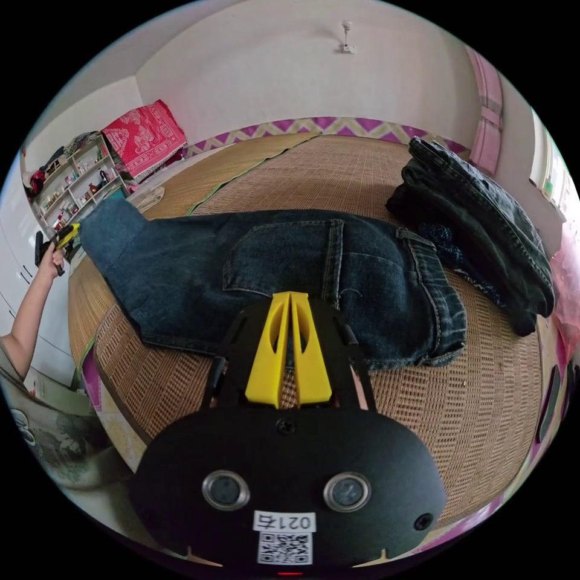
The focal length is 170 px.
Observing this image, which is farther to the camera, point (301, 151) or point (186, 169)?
point (186, 169)

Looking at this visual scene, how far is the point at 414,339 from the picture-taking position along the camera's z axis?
5.96 inches

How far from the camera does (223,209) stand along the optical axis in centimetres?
44.6

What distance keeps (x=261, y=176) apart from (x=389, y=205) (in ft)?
1.659

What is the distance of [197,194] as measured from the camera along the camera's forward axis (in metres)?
0.570

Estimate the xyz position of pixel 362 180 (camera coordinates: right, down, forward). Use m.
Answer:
(0.239, -0.395, 0.486)

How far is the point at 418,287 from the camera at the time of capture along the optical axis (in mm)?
186

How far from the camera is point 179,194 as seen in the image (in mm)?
645

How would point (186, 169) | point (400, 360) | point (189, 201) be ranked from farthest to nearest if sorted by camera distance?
1. point (186, 169)
2. point (189, 201)
3. point (400, 360)

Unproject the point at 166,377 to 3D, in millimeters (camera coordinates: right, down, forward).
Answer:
(-198, 127, 209)

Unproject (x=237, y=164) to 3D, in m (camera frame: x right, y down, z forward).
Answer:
(-0.307, -0.732, 0.771)

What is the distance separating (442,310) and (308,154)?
38.81 inches

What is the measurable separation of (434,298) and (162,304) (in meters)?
0.403

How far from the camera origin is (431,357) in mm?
142

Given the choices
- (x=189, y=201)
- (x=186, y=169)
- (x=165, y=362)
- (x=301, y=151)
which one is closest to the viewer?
(x=165, y=362)

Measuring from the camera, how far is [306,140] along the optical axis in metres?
1.049

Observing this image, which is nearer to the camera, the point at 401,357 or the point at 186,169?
the point at 401,357

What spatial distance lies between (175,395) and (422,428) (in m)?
0.333

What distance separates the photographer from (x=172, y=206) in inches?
21.93

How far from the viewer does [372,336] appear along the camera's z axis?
170 mm

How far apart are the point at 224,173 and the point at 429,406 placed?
3.511 feet

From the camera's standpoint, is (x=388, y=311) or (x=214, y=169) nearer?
(x=388, y=311)

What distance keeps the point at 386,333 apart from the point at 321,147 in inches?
47.81
